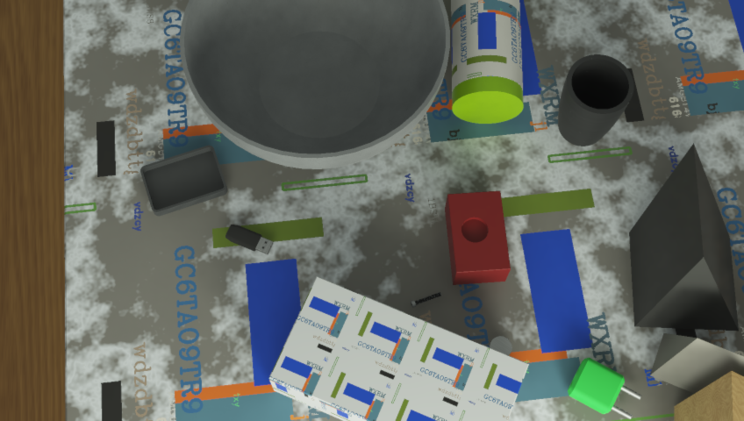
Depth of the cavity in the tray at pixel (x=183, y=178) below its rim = 0.8 cm
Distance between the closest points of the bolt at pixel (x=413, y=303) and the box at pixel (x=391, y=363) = 2.0 cm
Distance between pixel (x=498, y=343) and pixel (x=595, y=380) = 8.6 cm
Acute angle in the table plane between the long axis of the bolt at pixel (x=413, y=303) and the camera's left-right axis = 21 deg
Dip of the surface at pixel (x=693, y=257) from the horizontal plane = 90 deg
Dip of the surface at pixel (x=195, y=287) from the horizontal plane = 0 deg
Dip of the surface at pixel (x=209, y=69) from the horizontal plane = 54 deg
